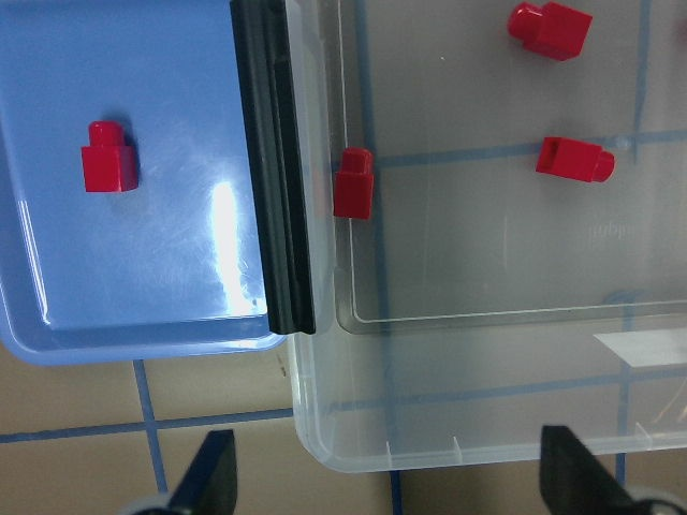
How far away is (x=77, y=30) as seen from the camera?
0.409m

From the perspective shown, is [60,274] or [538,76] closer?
[538,76]

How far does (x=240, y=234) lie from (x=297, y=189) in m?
0.203

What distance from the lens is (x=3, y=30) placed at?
1.337 ft

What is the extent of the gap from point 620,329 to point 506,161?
0.201m

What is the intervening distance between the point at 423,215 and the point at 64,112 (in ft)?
1.062

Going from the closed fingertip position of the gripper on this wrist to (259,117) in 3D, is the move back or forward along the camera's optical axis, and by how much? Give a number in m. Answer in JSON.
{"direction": "forward", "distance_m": 0.096}

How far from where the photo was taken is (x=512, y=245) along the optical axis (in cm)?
46.3

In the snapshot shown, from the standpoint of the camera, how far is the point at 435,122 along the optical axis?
0.435m

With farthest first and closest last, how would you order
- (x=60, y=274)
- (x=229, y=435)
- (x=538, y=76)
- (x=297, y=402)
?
(x=60, y=274) > (x=538, y=76) > (x=297, y=402) > (x=229, y=435)

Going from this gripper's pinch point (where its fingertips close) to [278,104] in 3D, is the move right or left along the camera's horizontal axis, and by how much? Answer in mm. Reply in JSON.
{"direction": "left", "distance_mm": 47}

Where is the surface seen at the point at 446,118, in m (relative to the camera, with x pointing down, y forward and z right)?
(-0.123, 0.434, 0.087)

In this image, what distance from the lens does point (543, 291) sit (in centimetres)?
47.4

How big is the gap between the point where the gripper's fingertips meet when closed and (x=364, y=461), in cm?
16.4

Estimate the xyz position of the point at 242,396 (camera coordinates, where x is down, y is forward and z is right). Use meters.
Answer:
(0.135, 0.492, -0.103)

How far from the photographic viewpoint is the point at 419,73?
424 millimetres

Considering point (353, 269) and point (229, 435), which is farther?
point (353, 269)

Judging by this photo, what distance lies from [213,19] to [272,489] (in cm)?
45.2

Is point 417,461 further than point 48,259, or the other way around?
point 48,259

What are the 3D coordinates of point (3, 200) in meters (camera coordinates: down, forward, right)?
(-0.052, 0.431, -0.298)

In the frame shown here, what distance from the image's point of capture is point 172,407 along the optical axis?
492mm

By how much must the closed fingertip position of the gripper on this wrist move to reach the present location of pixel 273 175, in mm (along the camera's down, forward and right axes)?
(-102, 102, -51)

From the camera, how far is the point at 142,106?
1.395 ft

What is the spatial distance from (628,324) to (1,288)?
1.893 feet

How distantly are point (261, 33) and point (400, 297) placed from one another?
0.933 feet

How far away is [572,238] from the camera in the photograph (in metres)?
0.463

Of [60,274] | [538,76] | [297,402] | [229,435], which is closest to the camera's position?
[229,435]
